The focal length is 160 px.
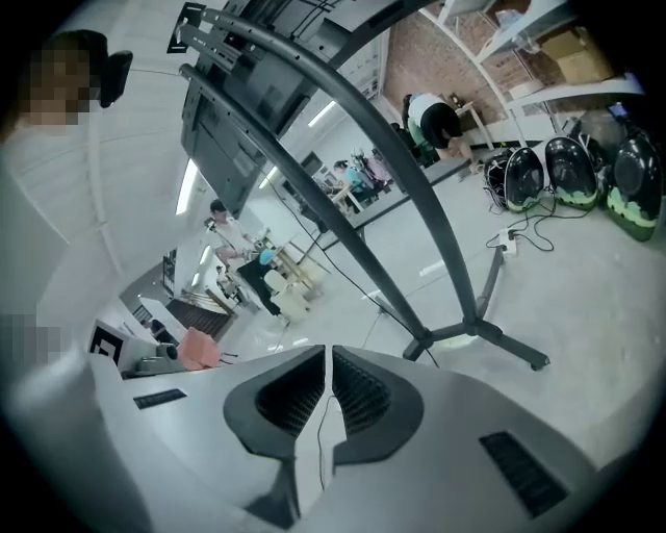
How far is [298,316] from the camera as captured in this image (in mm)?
1727

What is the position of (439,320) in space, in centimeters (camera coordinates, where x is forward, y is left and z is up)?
(65.4, -54.4, -25.2)

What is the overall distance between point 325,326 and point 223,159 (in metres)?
1.317

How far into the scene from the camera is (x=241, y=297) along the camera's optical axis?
392.7cm

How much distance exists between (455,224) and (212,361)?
315.0 cm

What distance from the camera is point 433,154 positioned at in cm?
181.6

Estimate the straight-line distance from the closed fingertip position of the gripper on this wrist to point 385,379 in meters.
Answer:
0.056

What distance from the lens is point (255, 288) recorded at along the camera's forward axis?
6.195ft

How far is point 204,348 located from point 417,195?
2581mm

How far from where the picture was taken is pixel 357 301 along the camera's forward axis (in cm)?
127.8

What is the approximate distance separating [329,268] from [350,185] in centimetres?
146.4

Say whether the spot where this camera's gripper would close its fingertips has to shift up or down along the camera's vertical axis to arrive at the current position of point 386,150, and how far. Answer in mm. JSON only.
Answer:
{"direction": "up", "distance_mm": 278}

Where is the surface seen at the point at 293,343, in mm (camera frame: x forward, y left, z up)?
(1427, 333, -726)

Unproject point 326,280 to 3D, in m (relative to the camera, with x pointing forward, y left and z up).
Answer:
(2.130, 0.028, -0.165)

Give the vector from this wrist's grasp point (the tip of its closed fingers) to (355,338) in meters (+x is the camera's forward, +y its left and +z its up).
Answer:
(0.857, -0.183, -0.405)

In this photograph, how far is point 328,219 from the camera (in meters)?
0.387

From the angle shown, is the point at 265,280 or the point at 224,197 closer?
the point at 224,197

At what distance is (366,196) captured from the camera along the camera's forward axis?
2708mm

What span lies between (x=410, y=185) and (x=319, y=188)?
208 mm

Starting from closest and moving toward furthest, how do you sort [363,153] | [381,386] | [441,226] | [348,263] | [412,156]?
[381,386] → [412,156] → [441,226] → [348,263] → [363,153]

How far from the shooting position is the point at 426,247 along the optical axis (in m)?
1.164

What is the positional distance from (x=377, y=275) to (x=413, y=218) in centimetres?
169.7

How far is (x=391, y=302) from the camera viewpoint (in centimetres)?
47.7

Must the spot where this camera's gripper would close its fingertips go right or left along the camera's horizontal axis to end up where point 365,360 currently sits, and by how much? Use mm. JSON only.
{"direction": "right", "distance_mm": 28}

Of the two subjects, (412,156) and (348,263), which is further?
(348,263)

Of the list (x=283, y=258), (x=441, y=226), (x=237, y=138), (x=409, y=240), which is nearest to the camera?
(x=441, y=226)

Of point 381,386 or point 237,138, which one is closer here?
point 381,386
